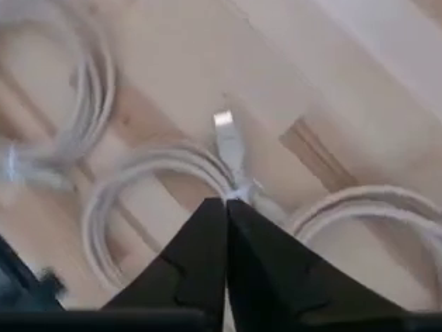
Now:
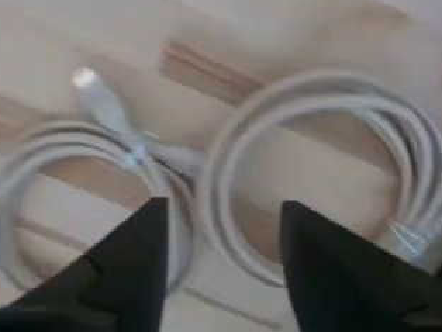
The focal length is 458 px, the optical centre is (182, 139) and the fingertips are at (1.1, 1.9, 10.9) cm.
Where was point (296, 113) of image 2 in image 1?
[376, 214]
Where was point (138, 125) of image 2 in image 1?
[250, 172]
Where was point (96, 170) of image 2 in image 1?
[199, 192]
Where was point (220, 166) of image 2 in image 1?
[301, 229]
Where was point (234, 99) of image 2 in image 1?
[330, 184]
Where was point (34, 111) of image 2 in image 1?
[172, 126]
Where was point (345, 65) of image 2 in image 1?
[429, 195]
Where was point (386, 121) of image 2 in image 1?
out of view
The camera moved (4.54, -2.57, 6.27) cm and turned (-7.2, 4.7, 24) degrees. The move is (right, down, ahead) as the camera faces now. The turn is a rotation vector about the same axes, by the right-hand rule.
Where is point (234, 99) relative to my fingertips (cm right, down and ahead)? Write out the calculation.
In image 1: (330, 184)
Lens distortion: small
Without the rotation = (330, 184) rotated by (7.2, -4.7, -24) degrees = (285, 72)
Parallax in x = 285 - 234 = 51 px
Pixels from centre = 285 - 182 = 103 px
Depth = (focal length × move right - pixels from centre × move ahead) / parallax = (458 × 4.54 - 103 × 6.27) / 51 = (2079.32 - 645.81) / 51 = 1433.51 / 51 = 28.1 cm
Right of the camera = (x - centre x) × depth / focal length = (234 - 182) × 28.1 / 458 = 3.2 cm
Down from the camera = (y - centre y) × depth / focal length = (99 - 139) × 28.1 / 458 = -2.5 cm
Offset = (right, down, depth) - fingertips = (3.2, -2.5, 28.1) - (1.1, 1.9, 10.9) = (2.1, -4.4, 17.2) cm
Between the fingers? no
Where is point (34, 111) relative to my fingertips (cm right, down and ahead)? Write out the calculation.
In image 1: (172, 126)
Lens distortion: small
Without the rotation = (172, 126) rotated by (7.2, -4.7, -24) degrees = (118, 82)
Parallax in x = 118 - 34 = 84 px
Pixels from centre = 118 - 182 = -64 px
Depth = (focal length × move right - pixels from centre × move ahead) / parallax = (458 × 4.54 - (-64) × 6.27) / 84 = (2079.32 - (-401.28)) / 84 = 2480.6 / 84 = 29.5 cm
Right of the camera = (x - centre x) × depth / focal length = (34 - 182) × 29.5 / 458 = -9.5 cm
Down from the camera = (y - centre y) × depth / focal length = (111 - 139) × 29.5 / 458 = -1.8 cm
Offset = (right, down, depth) - fingertips = (-9.5, -1.8, 29.5) - (1.1, 1.9, 10.9) = (-10.6, -3.7, 18.6) cm
Between the fingers? no
